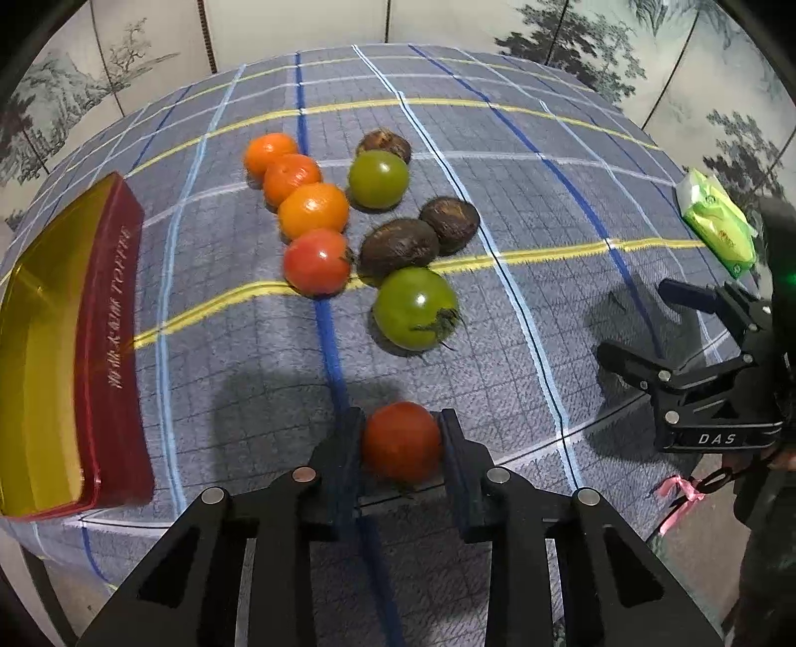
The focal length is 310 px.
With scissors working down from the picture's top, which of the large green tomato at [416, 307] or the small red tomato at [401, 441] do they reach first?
the large green tomato
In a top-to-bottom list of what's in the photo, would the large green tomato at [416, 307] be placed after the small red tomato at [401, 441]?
no
